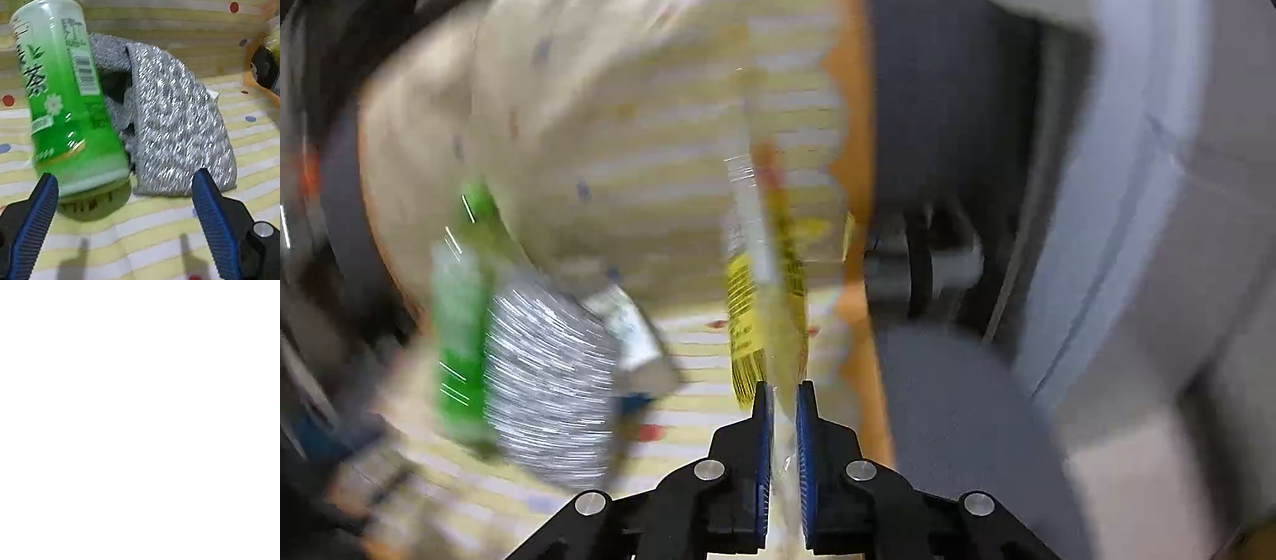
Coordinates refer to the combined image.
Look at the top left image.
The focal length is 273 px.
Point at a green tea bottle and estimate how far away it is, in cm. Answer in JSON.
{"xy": [62, 87], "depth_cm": 18.2}
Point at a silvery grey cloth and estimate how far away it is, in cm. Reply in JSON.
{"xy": [169, 122], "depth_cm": 20.9}
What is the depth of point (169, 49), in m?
0.331
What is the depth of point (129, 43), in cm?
23.0
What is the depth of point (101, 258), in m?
0.166
